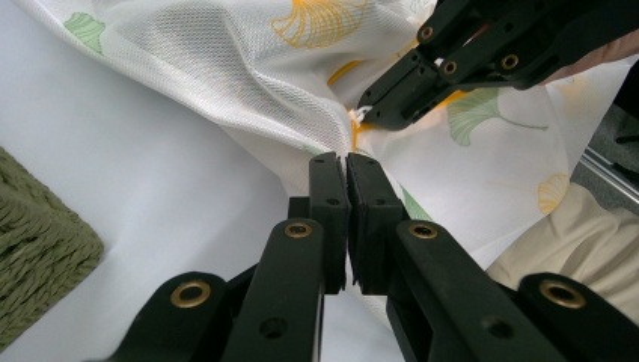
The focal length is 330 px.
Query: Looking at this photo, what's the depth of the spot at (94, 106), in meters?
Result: approx. 0.181 m
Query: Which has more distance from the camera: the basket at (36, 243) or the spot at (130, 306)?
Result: the spot at (130, 306)
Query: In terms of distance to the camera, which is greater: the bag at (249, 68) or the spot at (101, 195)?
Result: the spot at (101, 195)
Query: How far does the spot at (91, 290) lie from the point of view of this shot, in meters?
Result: approx. 0.145 m
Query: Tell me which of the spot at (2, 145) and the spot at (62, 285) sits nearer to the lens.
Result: the spot at (62, 285)
